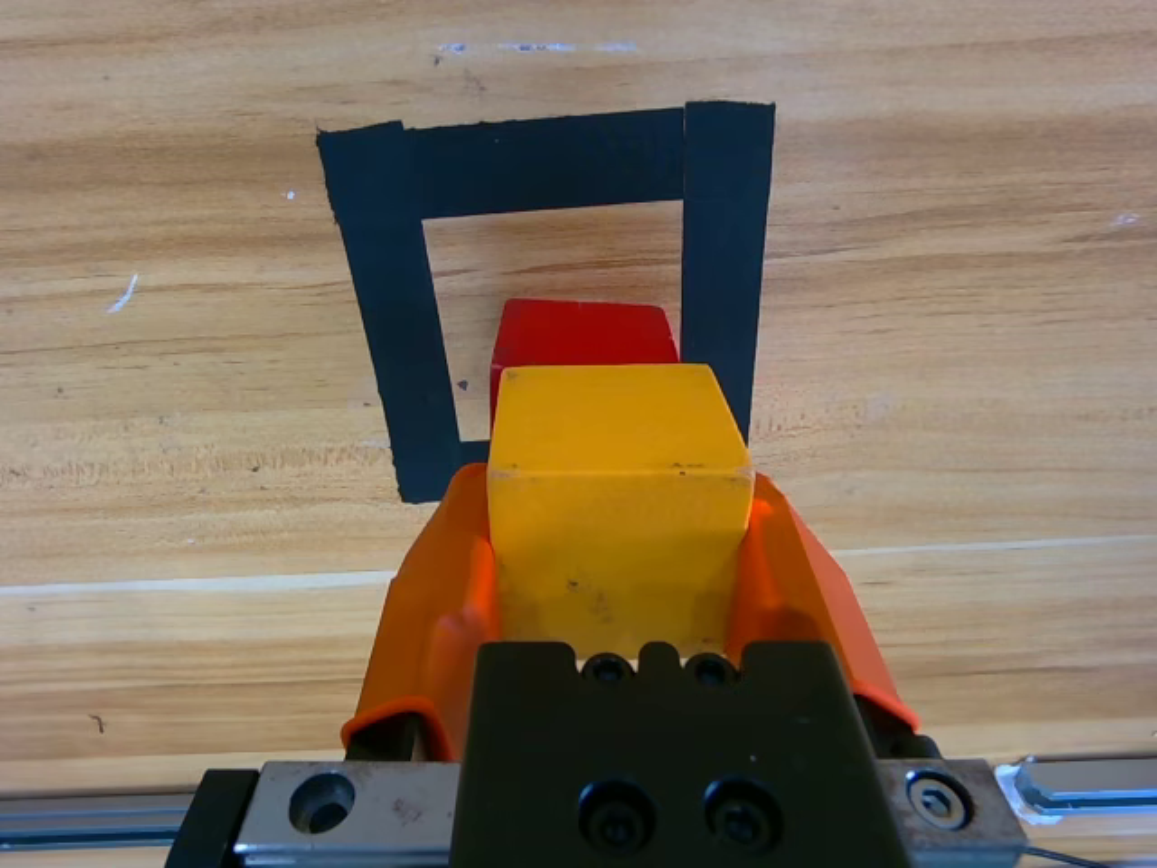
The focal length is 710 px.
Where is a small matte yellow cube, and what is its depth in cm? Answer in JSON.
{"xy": [620, 474], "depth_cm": 10.8}
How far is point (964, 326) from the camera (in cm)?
18.3
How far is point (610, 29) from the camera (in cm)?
14.7
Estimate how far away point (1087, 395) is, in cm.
19.3
